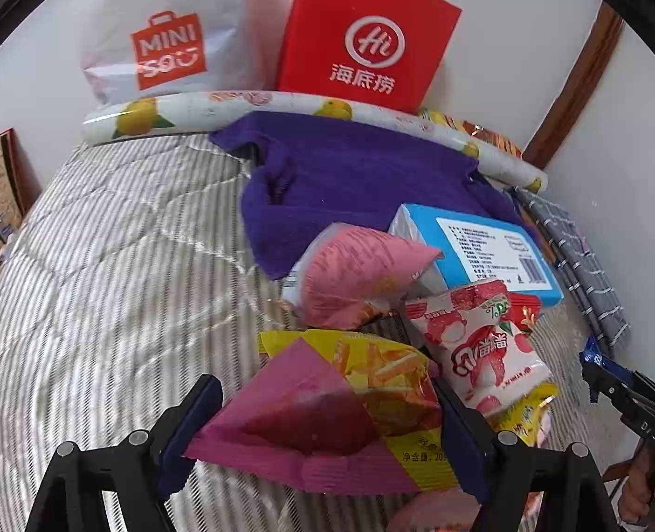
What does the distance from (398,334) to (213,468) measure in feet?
0.471

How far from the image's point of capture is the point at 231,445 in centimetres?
7.2

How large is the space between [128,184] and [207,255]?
0.455 feet

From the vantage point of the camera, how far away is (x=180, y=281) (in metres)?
0.176

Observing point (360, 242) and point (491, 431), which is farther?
point (360, 242)

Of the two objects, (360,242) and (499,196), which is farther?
(499,196)

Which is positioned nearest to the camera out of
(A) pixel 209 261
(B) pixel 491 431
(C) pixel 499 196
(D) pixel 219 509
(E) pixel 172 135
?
(B) pixel 491 431

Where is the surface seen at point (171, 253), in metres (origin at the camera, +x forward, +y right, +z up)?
(0.189, -0.115, 0.012)

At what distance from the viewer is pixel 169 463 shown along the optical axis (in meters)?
0.056

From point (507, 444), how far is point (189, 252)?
215 mm

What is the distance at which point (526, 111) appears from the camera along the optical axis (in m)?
0.528

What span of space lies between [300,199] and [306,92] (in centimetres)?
22.4

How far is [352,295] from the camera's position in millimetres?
144

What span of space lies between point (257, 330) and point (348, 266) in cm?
6.9

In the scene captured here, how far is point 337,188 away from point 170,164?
0.594 feet

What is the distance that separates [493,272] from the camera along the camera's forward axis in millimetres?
172

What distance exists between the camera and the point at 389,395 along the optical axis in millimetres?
85

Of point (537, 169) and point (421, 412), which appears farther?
point (537, 169)

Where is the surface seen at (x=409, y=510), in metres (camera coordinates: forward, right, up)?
(0.107, 0.046, -0.129)

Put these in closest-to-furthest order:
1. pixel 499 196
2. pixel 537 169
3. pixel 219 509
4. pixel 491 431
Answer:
pixel 491 431 → pixel 219 509 → pixel 499 196 → pixel 537 169

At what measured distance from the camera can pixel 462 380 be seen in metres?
0.121

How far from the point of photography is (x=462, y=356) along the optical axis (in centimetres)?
12.6

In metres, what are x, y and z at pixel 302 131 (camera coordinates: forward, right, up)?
(0.326, -0.030, 0.167)
